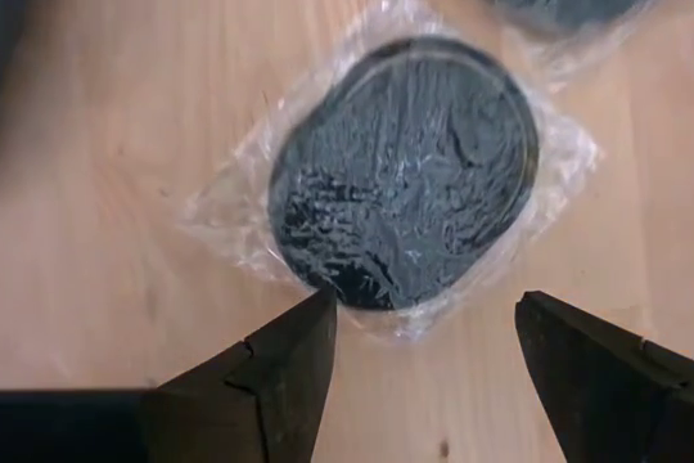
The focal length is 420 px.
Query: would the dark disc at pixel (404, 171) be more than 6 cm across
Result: yes
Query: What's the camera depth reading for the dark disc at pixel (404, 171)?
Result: 14.0 cm
